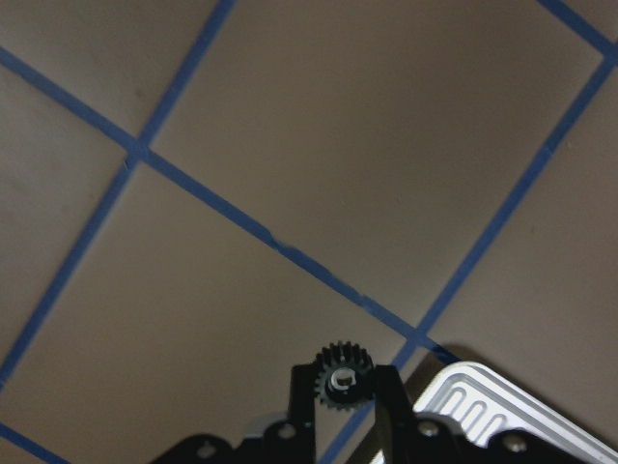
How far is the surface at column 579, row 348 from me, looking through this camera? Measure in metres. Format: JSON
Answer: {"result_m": 0.341}
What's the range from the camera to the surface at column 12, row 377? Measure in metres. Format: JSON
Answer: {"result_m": 0.336}
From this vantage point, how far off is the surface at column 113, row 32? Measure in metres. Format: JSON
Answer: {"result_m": 0.298}
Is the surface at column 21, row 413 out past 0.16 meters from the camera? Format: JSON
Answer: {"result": true}
